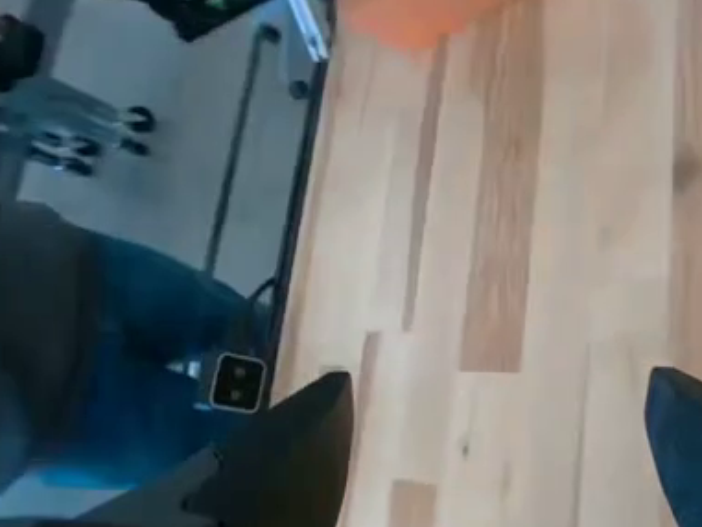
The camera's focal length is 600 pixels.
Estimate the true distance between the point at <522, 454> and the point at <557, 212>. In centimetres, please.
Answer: 15.2 centimeters
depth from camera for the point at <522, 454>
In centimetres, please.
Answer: 33.7 centimeters
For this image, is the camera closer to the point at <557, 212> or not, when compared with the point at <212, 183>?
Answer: yes
